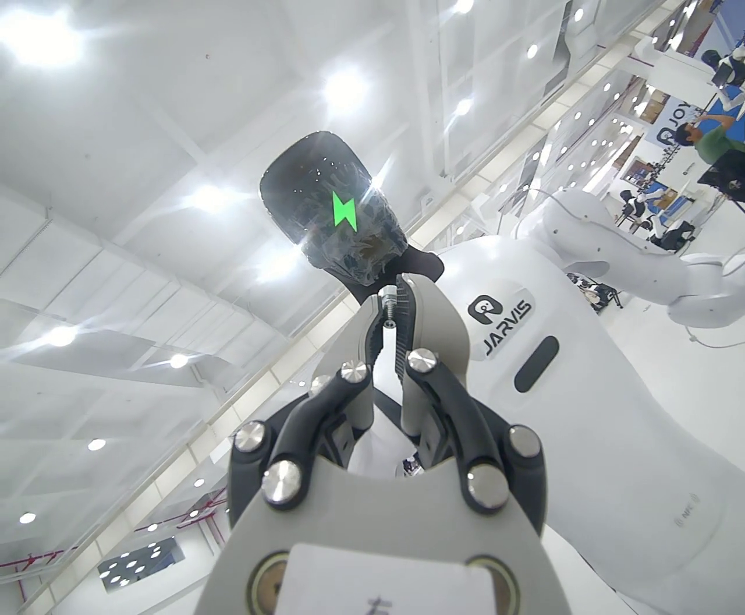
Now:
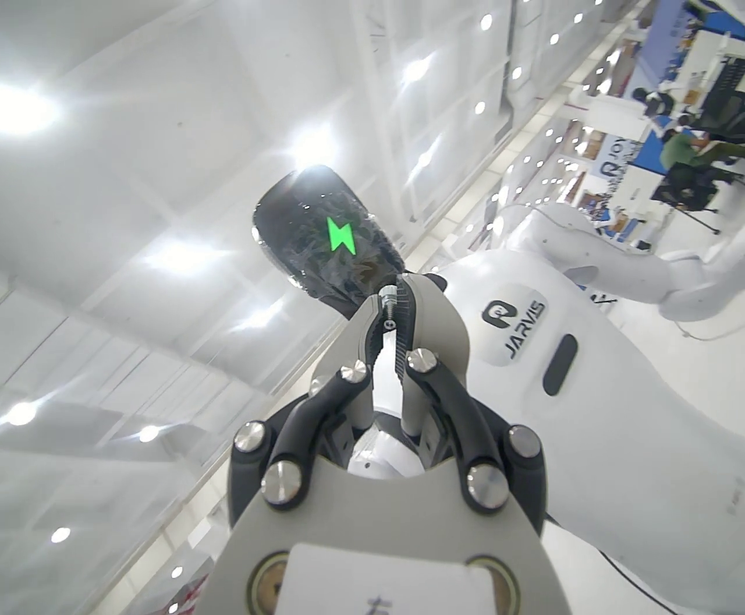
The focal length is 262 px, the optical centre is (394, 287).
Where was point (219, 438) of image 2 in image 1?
[242, 370]
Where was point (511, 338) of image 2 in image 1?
[491, 335]
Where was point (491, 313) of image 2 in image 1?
[477, 308]
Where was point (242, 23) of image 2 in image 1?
out of view
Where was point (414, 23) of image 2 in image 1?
out of view
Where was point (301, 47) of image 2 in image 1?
out of view
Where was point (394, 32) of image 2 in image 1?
out of view
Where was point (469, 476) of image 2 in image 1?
on the gripper
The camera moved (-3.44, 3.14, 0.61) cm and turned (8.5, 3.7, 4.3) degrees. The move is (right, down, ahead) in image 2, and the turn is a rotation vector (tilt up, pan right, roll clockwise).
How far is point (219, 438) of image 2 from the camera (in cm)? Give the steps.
Same point in image 1: (242, 370)
Lens distortion: small
With the camera's turn undone = (242, 370) rotated by (-8.5, -3.7, -4.3) degrees = (216, 433)
Parallax in y = 433 - 438 = -5 px, too small to triangulate
Depth by eye: about 352.1 cm
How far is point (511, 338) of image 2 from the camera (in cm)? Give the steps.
Same point in image 1: (491, 335)
Lens distortion: small
With the camera's turn undone = (491, 335) rotated by (-8.5, -3.7, -4.3) degrees = (480, 368)
Parallax in x = 480 - 511 = -31 px
Pixels from centre = 480 - 394 = 86 px
Depth = (focal length * move right - pixels from centre * move ahead) / parallax = (262 * (-3.44) - 86 * 0.61) / (-31) = (-901.28 - 52.46) / (-31) = -953.74 / (-31) = 30.8 cm
